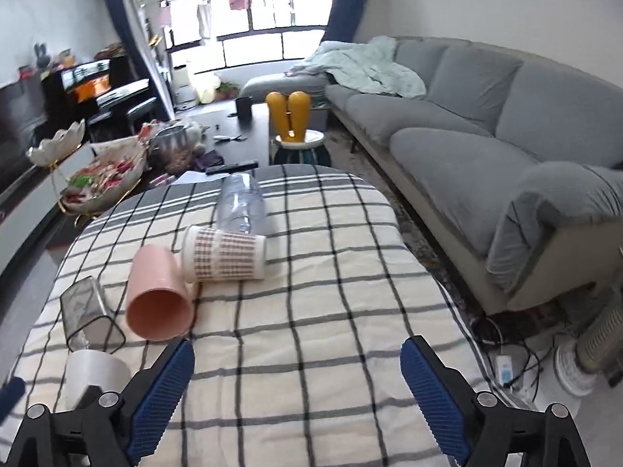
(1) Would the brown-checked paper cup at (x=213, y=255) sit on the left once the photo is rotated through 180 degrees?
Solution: no
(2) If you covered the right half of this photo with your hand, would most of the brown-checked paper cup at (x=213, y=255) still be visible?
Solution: yes
